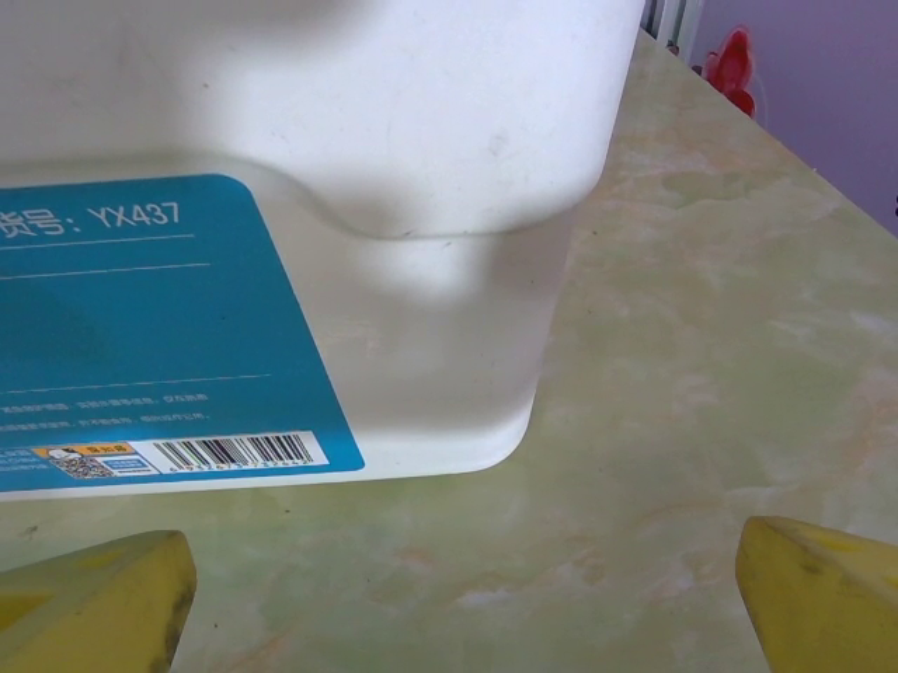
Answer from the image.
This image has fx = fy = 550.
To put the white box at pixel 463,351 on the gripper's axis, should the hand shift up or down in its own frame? In the gripper's frame, the vertical direction toward the white box at pixel 463,351 is up.
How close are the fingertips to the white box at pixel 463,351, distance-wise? The separation between the fingertips and the white box at pixel 463,351 measures 4 cm.
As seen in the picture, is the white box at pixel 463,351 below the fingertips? No.
